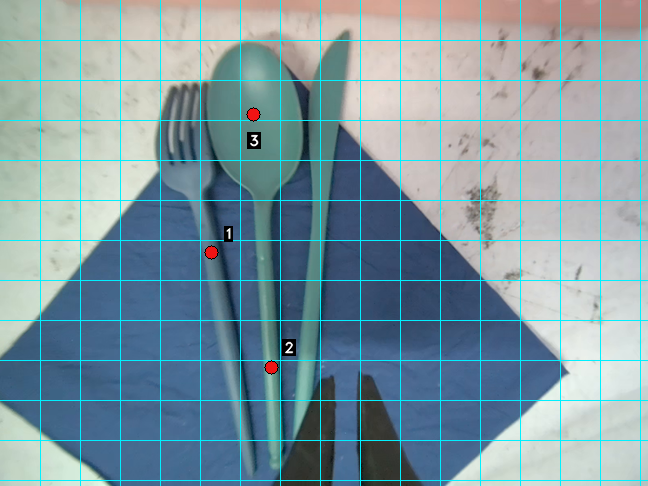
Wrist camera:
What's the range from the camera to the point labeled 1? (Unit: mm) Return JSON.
{"result_mm": 129}
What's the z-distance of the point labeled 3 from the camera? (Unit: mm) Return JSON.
{"result_mm": 113}
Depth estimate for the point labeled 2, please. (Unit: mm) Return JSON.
{"result_mm": 132}
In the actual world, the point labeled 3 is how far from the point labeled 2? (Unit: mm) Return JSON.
{"result_mm": 106}
